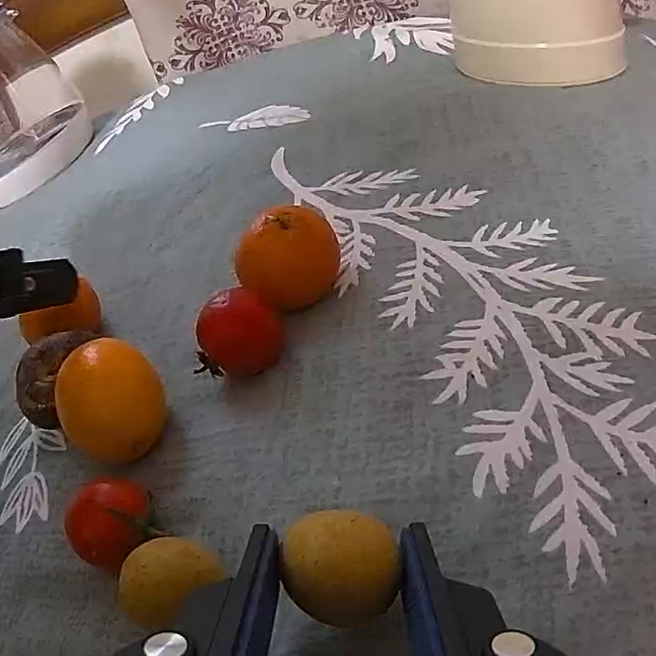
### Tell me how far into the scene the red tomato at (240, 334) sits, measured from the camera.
18 centimetres

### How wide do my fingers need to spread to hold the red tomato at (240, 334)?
3 centimetres

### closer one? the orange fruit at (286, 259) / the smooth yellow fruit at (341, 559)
the smooth yellow fruit

